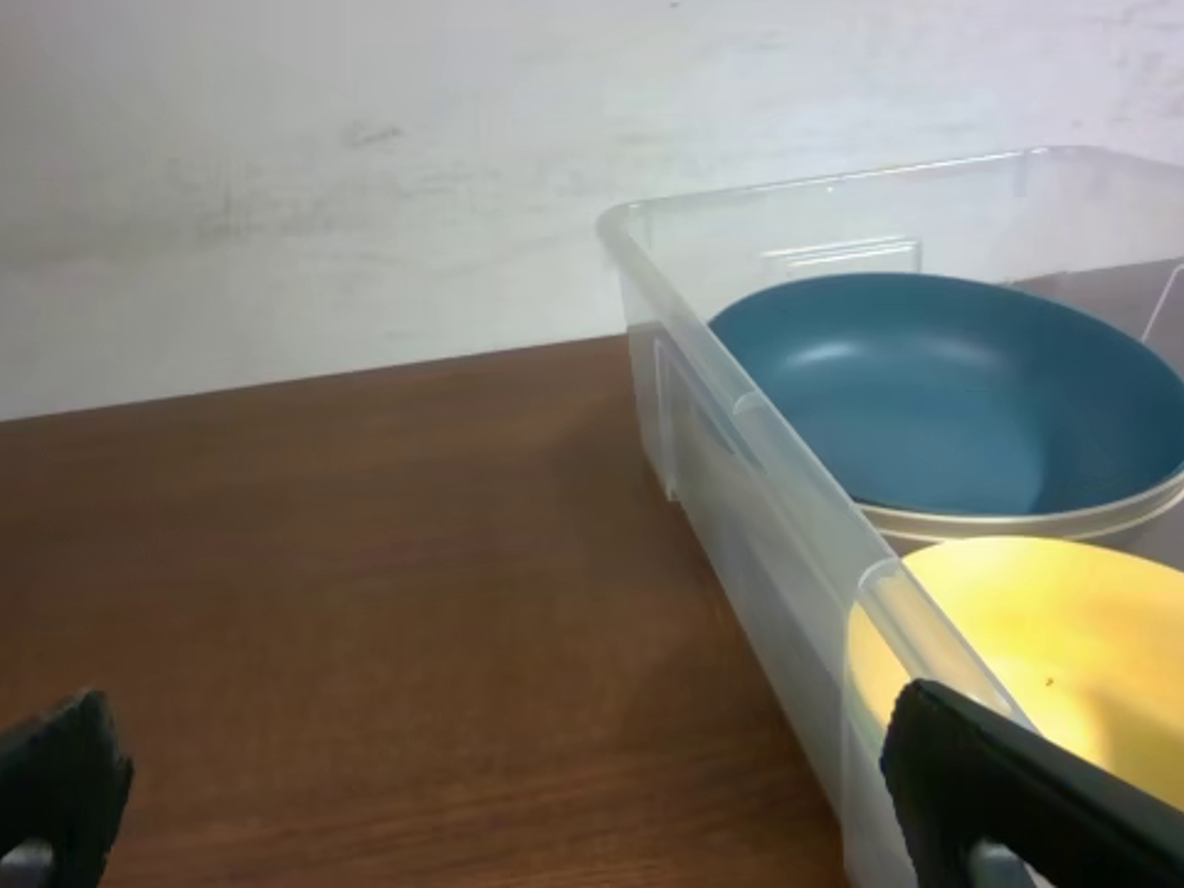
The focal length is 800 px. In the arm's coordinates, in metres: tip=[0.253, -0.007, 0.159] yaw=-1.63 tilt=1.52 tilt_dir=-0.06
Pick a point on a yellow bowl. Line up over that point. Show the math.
Yellow bowl: pixel (1143, 664)
Spot straight below the gripper: below the image
Offset right in the image ≈ 0.186 m
Offset up in the image ≈ 0.116 m
Image right, in the arm's axes = (cos(yaw), sin(yaw)) = (cos(-1.63), sin(-1.63)) = (-0.059, -0.998)
Image up, in the arm's axes = (-sin(yaw), cos(yaw)) = (0.998, -0.059)
Move = offset right · image right + offset up · image up = 0.186 · (-0.059, -0.998) + 0.116 · (0.998, -0.059) = (0.105, -0.192) m
Goal = tip + move = (0.253, -0.007) + (0.105, -0.192) = (0.358, -0.199) m
Distance to move = √(0.105² + (-0.192)²) = 0.219 m
Lined up to begin with (within 0.02 m)? 0.219 ≥ 0.02, so no
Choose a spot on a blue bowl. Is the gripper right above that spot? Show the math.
Blue bowl: pixel (973, 403)
Spot straight below the gripper: below the image
Offset right in the image ≈ 0.225 m
Offset up in the image ≈ 0.300 m
Image right, in the arm's axes = (cos(yaw), sin(yaw)) = (cos(-1.63), sin(-1.63)) = (-0.059, -0.998)
Image up, in the arm's axes = (-sin(yaw), cos(yaw)) = (0.998, -0.059)
Move = offset right · image right + offset up · image up = 0.225 · (-0.059, -0.998) + 0.300 · (0.998, -0.059) = (0.286, -0.242) m
Goal = tip + move = (0.253, -0.007) + (0.286, -0.242) = (0.539, -0.249) m
Distance to move = √(0.286² + (-0.242)²) = 0.375 m
Lined up (within 0.02 m)? 0.375 ≥ 0.02, so no
